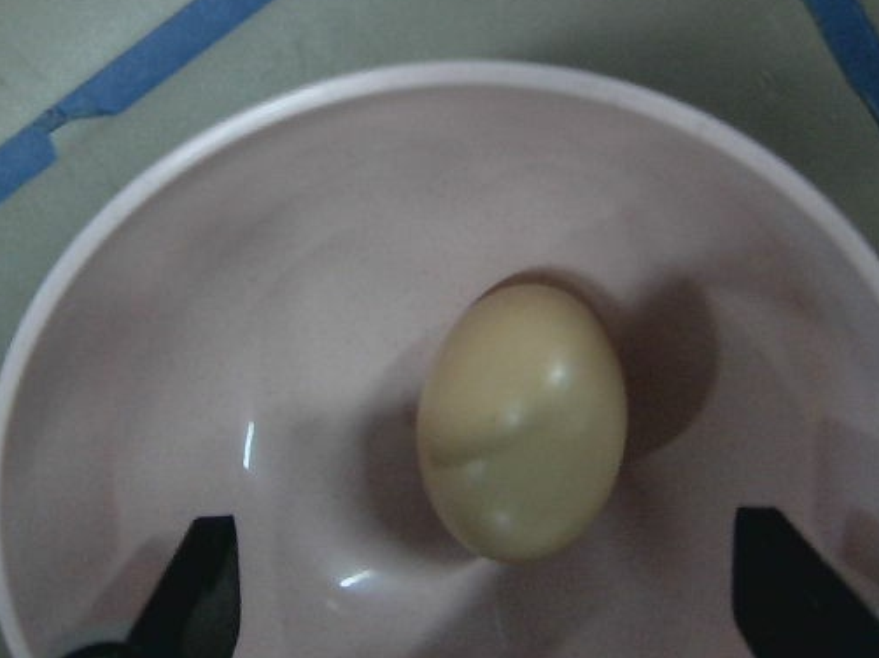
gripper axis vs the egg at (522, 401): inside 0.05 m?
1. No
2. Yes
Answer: 2. Yes
